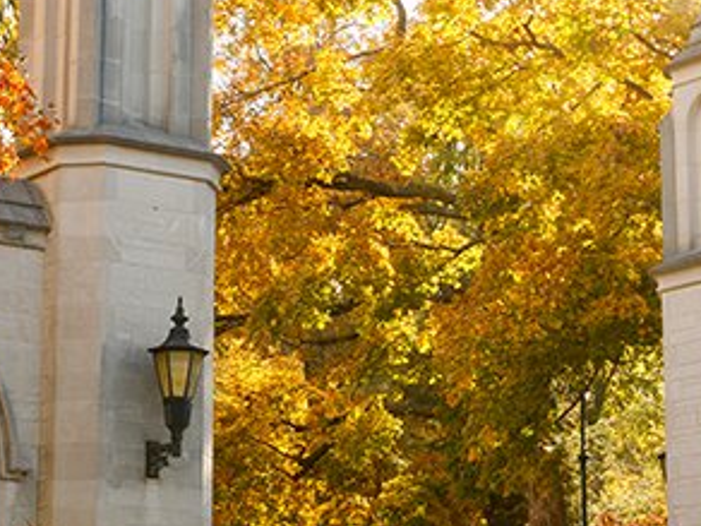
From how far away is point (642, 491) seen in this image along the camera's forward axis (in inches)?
1446

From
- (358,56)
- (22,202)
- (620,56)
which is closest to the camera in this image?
(22,202)

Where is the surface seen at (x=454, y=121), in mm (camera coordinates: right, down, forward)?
(1014, -1374, 21238)

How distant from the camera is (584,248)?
21041 mm

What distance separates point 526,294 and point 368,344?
3.77 m

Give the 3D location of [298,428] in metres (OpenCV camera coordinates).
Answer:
(-0.57, 1.85, 24.60)

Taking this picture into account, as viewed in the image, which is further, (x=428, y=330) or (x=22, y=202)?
(x=428, y=330)

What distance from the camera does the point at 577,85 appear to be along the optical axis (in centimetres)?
2094

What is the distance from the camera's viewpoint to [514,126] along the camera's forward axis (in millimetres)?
21279

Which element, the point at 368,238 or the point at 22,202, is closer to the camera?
the point at 22,202

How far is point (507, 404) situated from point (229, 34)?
6.92m

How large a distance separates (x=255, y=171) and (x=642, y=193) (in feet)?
12.6

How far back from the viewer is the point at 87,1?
1448cm

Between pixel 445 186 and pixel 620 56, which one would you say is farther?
pixel 445 186

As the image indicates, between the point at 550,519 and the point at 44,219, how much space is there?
12131mm

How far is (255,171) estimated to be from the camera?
2173 cm

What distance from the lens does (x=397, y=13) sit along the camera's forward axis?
85.2 feet

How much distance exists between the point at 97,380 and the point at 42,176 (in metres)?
1.46

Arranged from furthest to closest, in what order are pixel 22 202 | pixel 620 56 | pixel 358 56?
pixel 358 56 → pixel 620 56 → pixel 22 202

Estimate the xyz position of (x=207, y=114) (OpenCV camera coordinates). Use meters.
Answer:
(-0.97, -1.01, 14.92)

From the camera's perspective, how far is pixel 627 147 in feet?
70.1

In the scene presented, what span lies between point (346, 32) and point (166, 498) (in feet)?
49.6

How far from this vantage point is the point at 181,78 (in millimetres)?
14791
